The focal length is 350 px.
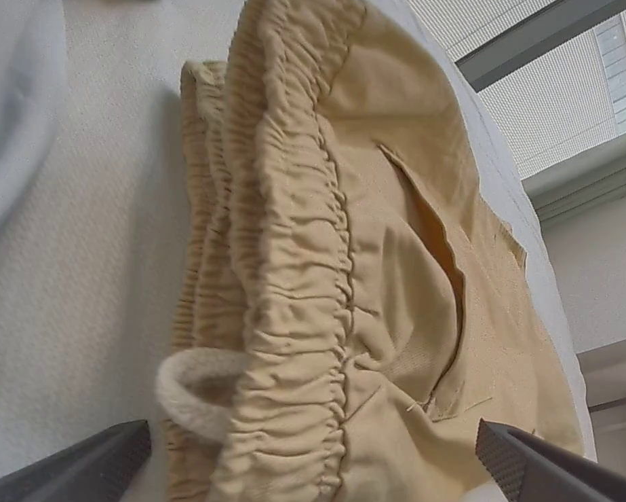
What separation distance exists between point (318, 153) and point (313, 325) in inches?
1.70

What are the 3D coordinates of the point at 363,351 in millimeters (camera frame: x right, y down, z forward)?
(13, 25, 86)

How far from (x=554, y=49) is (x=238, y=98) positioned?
64.57 inches

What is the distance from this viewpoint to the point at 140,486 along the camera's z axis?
70 mm

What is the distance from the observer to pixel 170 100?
0.122m

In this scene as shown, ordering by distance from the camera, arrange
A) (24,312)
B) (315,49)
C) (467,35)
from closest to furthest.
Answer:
(24,312), (315,49), (467,35)

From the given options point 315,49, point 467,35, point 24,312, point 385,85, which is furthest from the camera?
point 467,35

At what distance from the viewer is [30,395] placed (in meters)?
0.060

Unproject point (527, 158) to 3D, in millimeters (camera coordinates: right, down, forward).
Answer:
(1121, -482, 1637)

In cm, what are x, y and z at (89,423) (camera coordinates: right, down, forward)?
(-5.2, 4.0, 6.8)

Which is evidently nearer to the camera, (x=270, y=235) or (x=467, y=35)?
(x=270, y=235)

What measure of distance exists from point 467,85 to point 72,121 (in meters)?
1.335

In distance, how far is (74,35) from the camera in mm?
97

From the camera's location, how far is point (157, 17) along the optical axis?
0.131 metres

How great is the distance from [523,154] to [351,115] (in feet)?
6.228

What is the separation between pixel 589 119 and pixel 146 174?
200.1 cm

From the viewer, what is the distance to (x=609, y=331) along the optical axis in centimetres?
150.8

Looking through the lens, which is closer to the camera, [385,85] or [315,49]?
[315,49]

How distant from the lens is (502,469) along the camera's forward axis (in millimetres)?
79

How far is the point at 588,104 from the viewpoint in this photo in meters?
1.325

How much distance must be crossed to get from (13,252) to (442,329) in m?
0.122

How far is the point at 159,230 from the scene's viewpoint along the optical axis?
0.334 feet

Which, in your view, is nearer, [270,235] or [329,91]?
[270,235]
